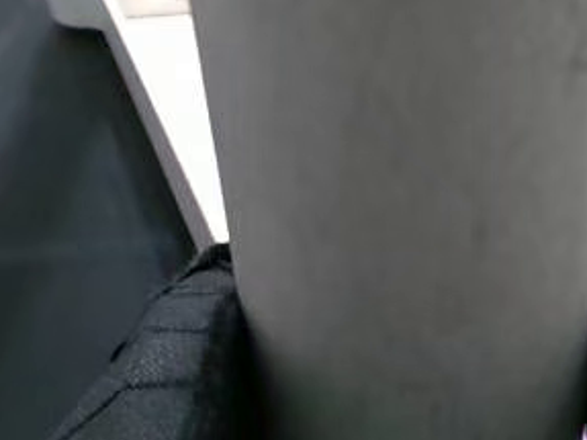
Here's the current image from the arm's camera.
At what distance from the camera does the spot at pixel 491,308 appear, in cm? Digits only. 6.7
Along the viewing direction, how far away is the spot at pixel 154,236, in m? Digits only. 0.243
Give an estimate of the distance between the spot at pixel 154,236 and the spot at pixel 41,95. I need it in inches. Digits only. 4.3
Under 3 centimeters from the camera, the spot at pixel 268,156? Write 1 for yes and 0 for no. 0
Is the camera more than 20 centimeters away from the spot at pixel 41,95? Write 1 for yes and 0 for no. 1
